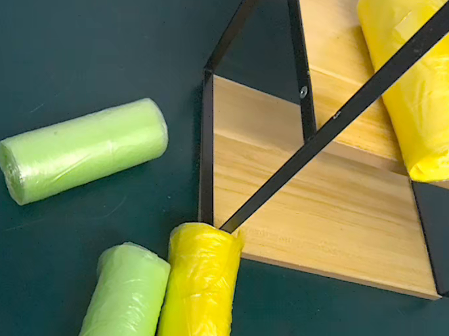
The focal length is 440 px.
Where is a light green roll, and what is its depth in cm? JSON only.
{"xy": [59, 157], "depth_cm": 34.2}
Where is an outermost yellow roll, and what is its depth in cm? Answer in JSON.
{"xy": [440, 105], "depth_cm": 24.9}
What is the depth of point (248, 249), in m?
0.412
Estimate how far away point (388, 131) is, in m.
0.277
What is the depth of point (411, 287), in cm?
47.2
